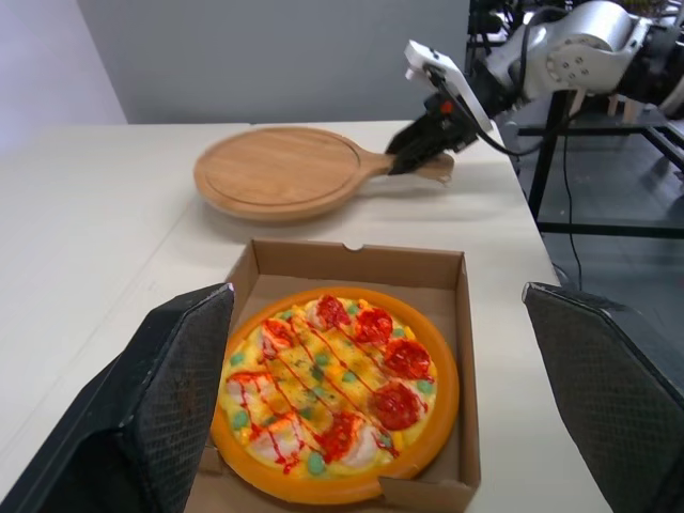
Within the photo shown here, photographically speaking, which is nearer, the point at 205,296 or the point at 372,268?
the point at 205,296

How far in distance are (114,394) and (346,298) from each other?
0.280 meters

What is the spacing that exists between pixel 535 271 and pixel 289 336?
238mm

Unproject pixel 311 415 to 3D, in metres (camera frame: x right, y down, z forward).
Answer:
(-0.020, 0.096, 0.258)

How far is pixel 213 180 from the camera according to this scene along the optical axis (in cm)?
49.1

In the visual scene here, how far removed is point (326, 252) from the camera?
0.379m

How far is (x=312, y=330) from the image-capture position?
12.24 inches

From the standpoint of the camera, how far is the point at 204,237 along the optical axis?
1.556 feet

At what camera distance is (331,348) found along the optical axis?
297 millimetres

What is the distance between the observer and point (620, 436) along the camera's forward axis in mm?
68

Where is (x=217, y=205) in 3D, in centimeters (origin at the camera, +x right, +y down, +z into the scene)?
(-13.6, -5.6, 45.5)

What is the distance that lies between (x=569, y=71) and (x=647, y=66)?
0.185ft

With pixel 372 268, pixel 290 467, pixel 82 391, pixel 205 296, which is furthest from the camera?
pixel 372 268

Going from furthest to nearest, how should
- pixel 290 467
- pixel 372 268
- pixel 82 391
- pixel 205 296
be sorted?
pixel 372 268 > pixel 290 467 > pixel 205 296 > pixel 82 391

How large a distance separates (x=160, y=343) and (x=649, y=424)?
0.247 feet

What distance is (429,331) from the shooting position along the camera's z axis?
31.0 centimetres

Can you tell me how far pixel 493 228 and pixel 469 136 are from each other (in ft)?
0.325

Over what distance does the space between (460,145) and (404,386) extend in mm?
274

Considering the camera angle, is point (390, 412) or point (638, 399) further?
point (390, 412)

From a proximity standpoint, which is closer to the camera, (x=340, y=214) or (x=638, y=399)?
(x=638, y=399)

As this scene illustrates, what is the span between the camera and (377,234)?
453mm

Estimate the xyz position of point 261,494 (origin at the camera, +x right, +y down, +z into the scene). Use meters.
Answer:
(-0.049, 0.140, 0.249)

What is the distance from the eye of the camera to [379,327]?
30.9 centimetres
